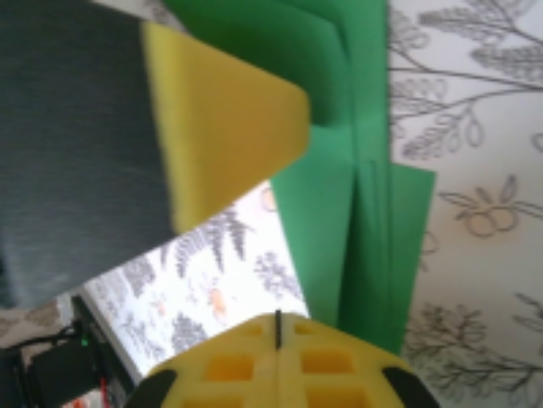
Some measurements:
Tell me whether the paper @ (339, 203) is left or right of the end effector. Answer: right
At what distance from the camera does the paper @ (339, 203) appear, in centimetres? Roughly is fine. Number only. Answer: 9
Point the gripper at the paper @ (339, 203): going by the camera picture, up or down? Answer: up
